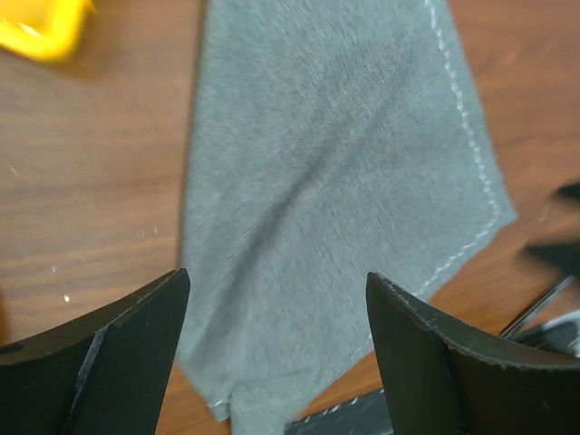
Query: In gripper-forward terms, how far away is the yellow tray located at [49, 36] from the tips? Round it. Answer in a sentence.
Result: The approach-axis offset between the TCP and the yellow tray located at [49, 36] is 13 centimeters.
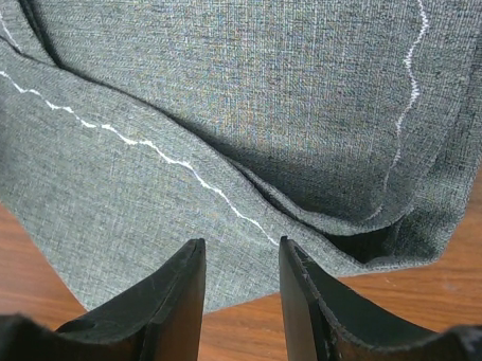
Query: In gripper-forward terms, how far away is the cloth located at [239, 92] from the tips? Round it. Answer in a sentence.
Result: The approach-axis offset between the TCP and the cloth located at [239, 92] is 6 centimeters.
